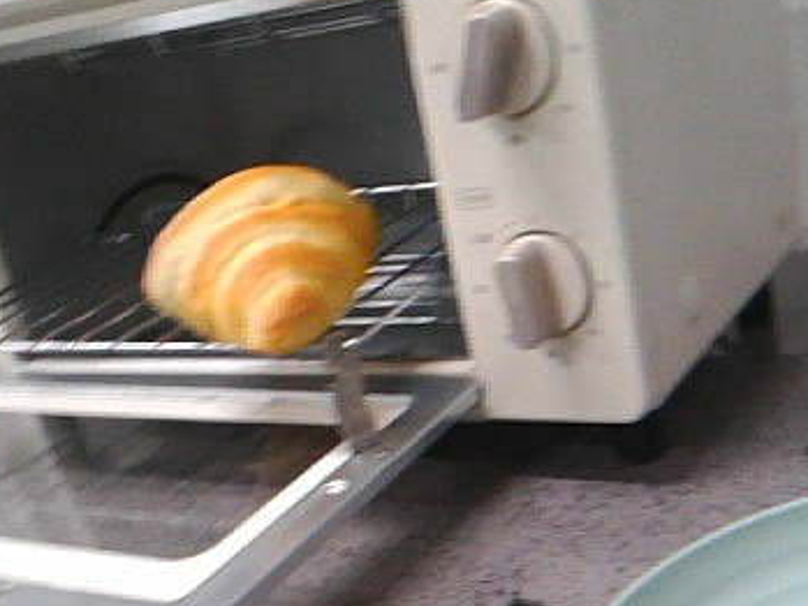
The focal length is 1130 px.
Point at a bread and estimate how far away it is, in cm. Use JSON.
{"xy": [258, 264], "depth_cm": 37.5}
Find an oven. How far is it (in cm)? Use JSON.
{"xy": [531, 52], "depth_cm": 34.6}
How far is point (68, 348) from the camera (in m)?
0.52
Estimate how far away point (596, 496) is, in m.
0.40
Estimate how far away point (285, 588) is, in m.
0.38
